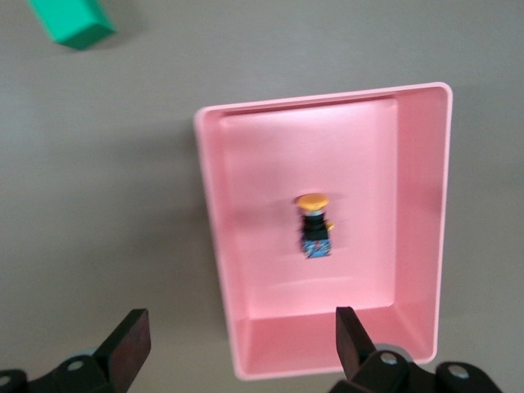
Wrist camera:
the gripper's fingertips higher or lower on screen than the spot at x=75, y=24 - lower
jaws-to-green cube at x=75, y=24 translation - left by 0.181 metres, up by 0.218 metres, forward by 0.187 metres
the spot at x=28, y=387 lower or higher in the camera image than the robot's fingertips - lower
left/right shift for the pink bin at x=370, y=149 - right by 0.151 metres
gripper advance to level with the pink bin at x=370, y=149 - 0.255 metres
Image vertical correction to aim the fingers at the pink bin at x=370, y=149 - up
